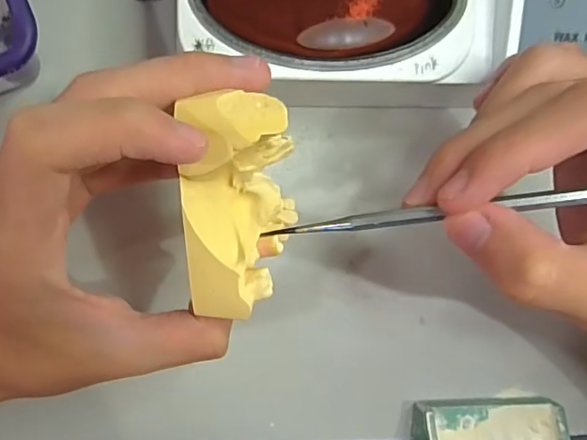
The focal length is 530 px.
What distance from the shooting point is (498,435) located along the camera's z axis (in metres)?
0.282

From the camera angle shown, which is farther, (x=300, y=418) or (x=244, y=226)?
(x=300, y=418)

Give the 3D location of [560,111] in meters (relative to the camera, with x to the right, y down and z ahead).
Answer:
(0.072, -0.029, 0.162)

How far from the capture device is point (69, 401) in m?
0.245

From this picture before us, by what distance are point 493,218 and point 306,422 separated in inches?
6.05

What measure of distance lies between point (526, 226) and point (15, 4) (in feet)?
0.595

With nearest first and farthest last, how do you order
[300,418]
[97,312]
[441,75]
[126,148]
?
[126,148] → [97,312] → [441,75] → [300,418]

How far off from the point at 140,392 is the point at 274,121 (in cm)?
17.1

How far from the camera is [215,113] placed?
0.498 ft

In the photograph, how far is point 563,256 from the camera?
16.4cm

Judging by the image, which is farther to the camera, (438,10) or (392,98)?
(392,98)

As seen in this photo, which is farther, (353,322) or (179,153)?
(353,322)

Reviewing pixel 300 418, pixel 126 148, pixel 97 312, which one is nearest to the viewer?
pixel 126 148

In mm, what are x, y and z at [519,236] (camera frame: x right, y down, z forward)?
(65, 6, 165)

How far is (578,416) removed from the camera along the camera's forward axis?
307 mm

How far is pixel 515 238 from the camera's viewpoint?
0.166 m

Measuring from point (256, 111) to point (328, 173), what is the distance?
123 mm

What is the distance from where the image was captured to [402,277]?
282mm

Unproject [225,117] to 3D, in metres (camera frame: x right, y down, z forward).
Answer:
(-0.020, -0.029, 0.151)

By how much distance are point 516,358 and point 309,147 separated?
15.8cm

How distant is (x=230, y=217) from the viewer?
174mm

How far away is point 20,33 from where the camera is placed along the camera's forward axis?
0.179 metres

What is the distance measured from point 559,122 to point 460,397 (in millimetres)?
178
